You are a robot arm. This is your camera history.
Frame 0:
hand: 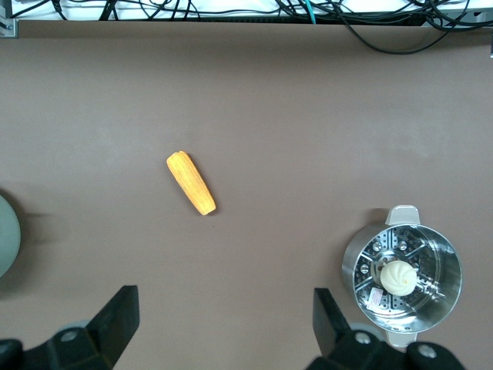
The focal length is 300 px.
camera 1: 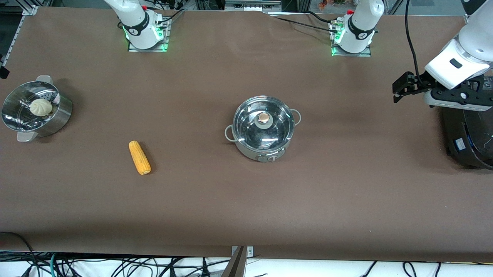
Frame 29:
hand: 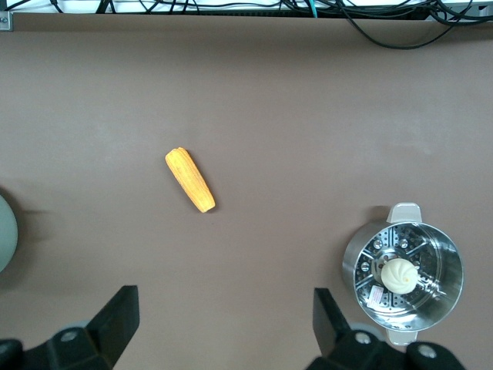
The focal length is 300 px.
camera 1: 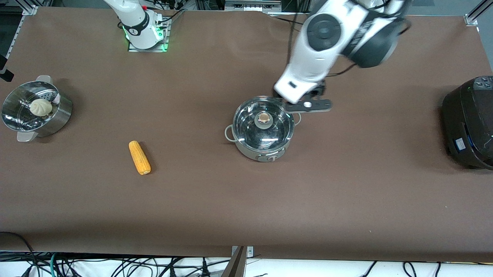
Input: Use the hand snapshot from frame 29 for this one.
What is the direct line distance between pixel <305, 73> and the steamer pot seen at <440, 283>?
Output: 57.0 centimeters
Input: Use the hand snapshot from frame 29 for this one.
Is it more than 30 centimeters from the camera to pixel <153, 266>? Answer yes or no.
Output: yes
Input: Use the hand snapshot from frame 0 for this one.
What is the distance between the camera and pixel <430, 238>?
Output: 65.8 centimeters
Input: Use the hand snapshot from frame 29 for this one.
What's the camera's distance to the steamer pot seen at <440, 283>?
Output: 66.9 centimeters
